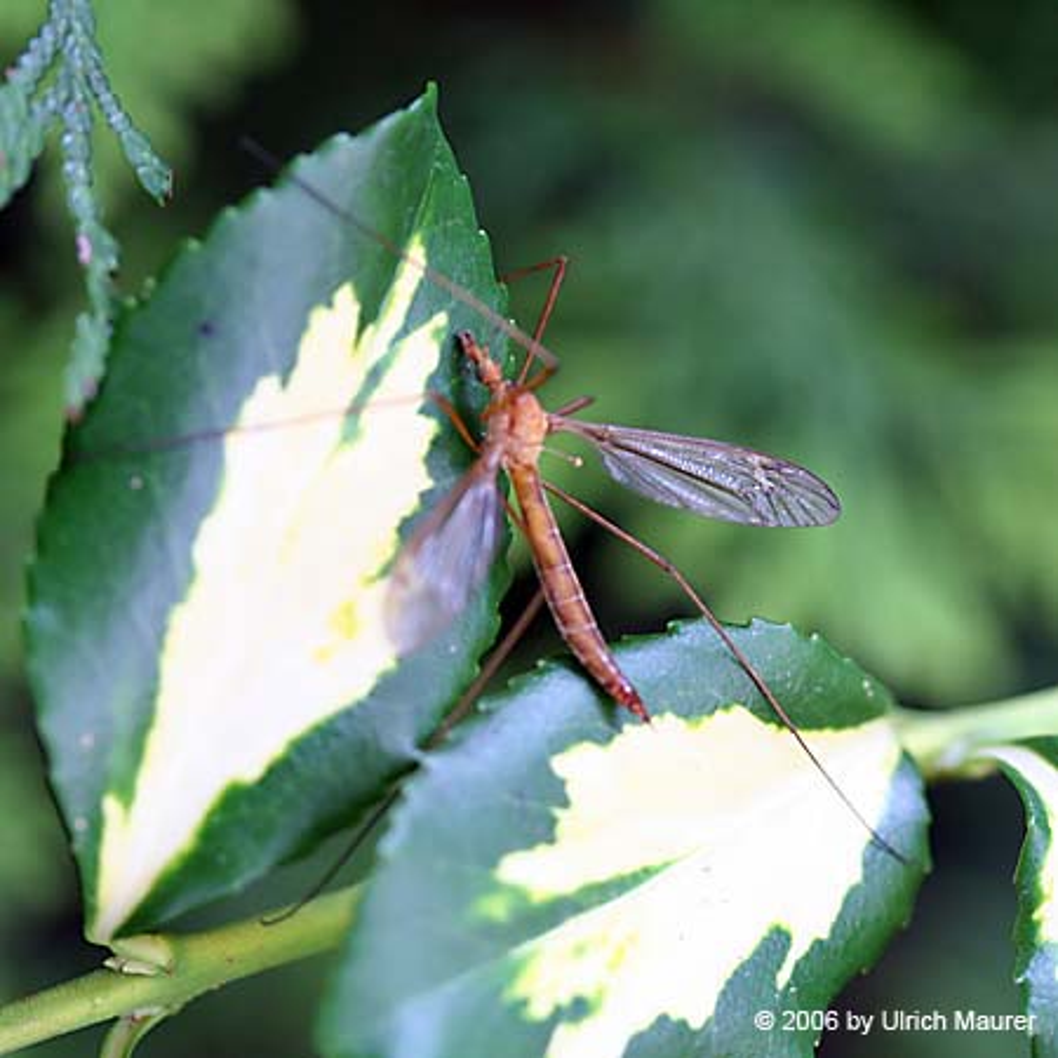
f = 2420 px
Please report the distance between the lens and the green leaf near (259, 530). Give it in centimetres. Round it. Digits only.
13
What's the range from the camera to pixel (311, 417)? Give it in centimetres. Round it. Digits only.
13
Let me know the depth of pixel (748, 896). Give it in centimetres. Round it. Digits only.
14
